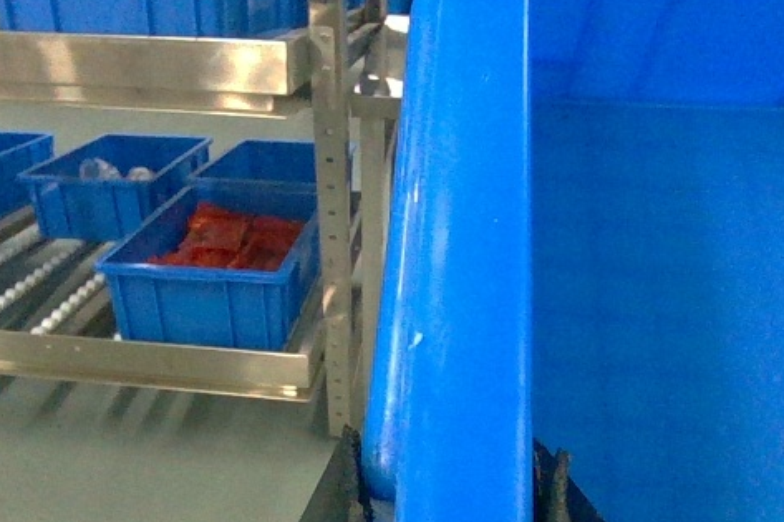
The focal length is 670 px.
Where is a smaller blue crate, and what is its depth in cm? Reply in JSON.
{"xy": [96, 211], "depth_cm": 168.2}
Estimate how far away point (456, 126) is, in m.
0.095
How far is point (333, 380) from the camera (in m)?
1.340
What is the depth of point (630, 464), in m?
0.233
